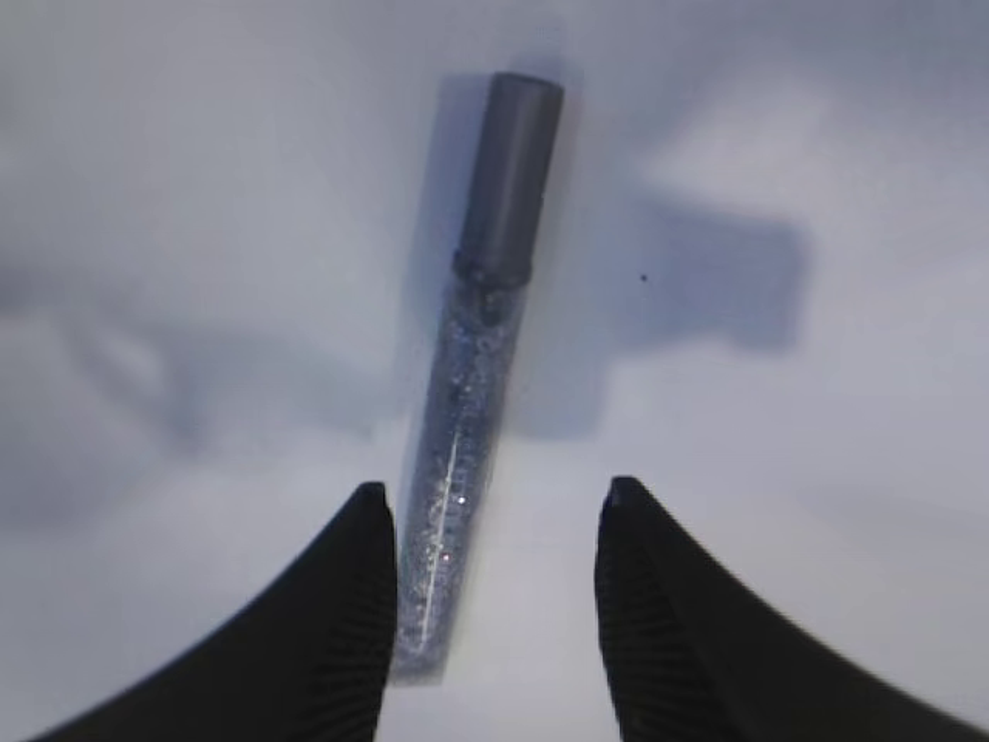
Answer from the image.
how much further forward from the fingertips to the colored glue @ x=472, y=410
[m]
Approx. 0.030 m
